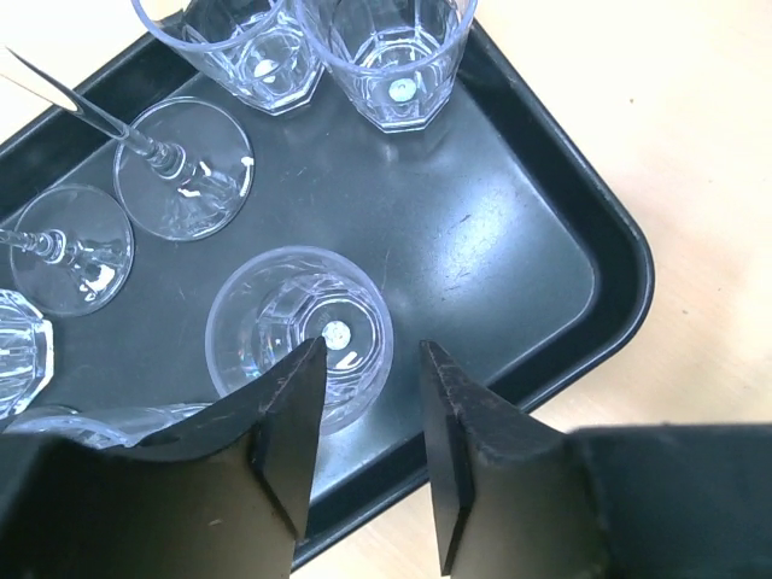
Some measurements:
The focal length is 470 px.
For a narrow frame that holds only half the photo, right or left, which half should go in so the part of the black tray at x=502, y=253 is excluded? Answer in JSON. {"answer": "left"}
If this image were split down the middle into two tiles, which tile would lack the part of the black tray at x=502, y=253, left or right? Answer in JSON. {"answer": "left"}
